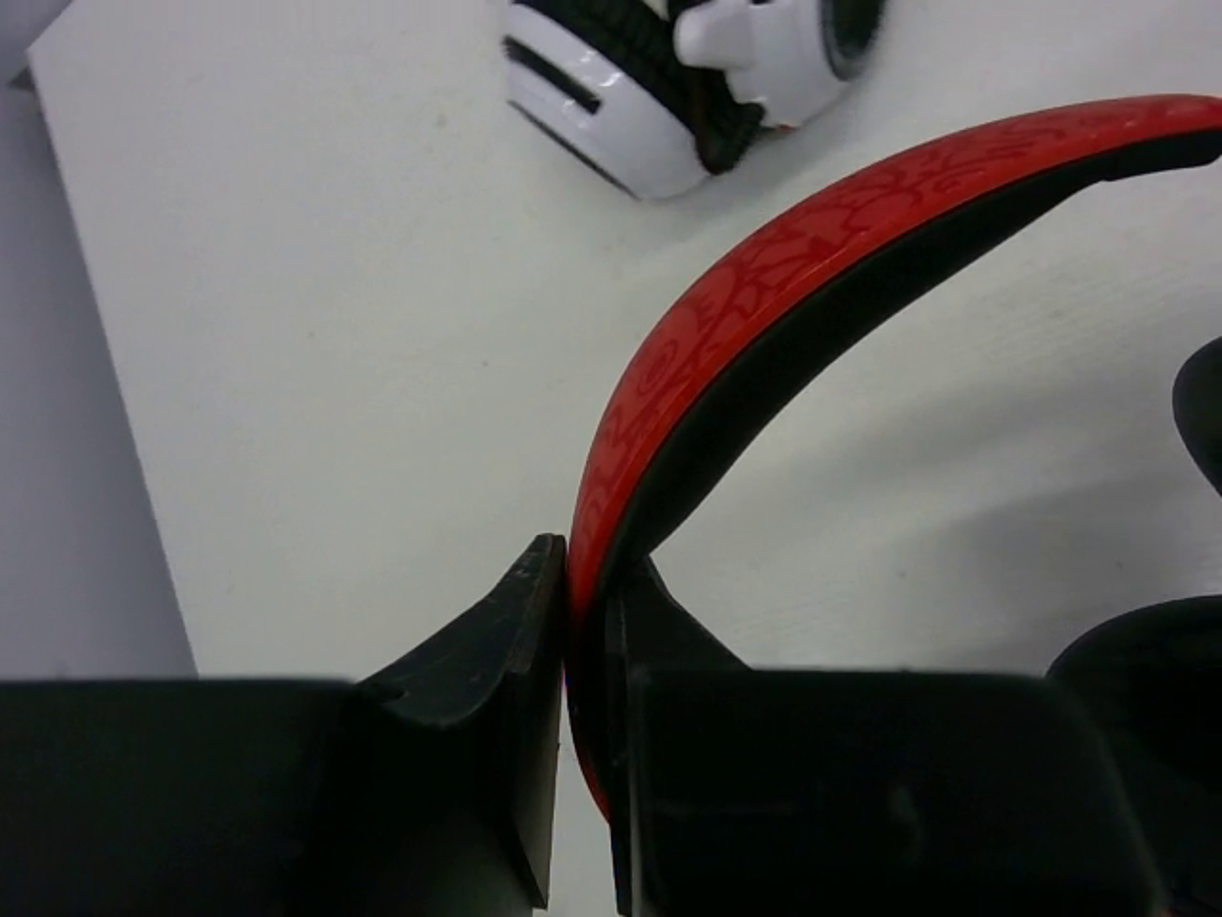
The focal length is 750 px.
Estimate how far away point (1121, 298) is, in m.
0.27
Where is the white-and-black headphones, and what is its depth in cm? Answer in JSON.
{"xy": [655, 100], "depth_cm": 25.4}
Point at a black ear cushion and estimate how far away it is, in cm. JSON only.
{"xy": [1142, 669], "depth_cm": 17.3}
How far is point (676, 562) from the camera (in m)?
0.34
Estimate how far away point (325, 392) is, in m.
0.43
